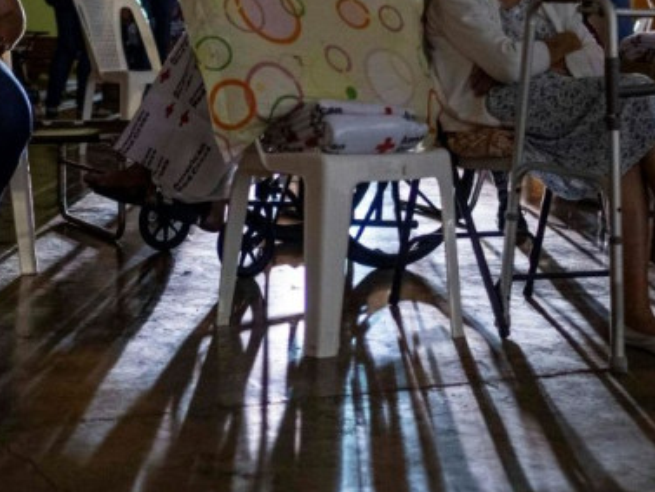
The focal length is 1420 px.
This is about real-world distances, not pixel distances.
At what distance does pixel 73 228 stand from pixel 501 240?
155cm

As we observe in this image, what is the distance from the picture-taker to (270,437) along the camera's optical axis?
8.94 feet

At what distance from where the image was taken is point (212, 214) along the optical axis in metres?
4.73

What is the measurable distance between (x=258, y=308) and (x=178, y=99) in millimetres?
607

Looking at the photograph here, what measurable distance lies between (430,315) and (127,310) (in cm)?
82

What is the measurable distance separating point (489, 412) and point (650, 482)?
18.8 inches

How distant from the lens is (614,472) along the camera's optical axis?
2.59 metres

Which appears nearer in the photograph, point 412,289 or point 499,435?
point 499,435

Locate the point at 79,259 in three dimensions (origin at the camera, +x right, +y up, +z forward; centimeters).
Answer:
(-80, -4, 453)

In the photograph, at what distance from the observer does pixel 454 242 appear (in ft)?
11.6

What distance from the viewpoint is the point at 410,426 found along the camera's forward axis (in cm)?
283

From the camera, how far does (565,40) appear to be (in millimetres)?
3571

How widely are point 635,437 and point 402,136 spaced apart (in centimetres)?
98

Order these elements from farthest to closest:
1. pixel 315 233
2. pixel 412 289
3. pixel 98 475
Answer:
pixel 412 289 → pixel 315 233 → pixel 98 475

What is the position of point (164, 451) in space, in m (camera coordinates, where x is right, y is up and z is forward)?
(-0.30, -0.38, 2.63)

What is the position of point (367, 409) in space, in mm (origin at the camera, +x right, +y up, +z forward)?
(82, -337, 2939)

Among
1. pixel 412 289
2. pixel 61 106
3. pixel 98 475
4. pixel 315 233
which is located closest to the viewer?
pixel 98 475

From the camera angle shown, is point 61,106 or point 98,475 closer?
point 98,475

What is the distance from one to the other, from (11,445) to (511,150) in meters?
1.59

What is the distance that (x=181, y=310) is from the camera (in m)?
3.83

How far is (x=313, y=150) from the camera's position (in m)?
3.32

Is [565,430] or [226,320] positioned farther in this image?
[226,320]

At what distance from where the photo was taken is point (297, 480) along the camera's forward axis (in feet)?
8.15
